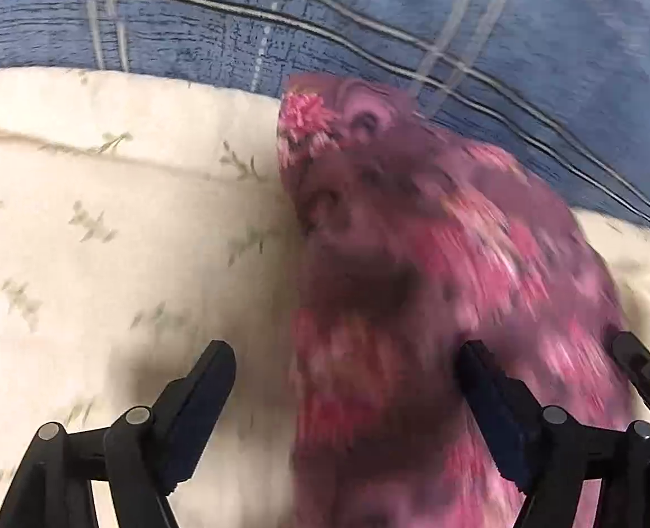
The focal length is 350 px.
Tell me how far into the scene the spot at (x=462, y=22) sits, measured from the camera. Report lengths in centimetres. Approx. 10.6 cm.
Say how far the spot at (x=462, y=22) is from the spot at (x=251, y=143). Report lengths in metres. Approx. 0.102 m.
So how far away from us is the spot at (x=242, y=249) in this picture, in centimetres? Approx. 13.1 cm.
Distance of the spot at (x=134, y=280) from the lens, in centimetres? Approx. 11.7 cm.
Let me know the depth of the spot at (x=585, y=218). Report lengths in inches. Approx. 8.5 in.
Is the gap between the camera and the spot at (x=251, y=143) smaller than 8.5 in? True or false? True.
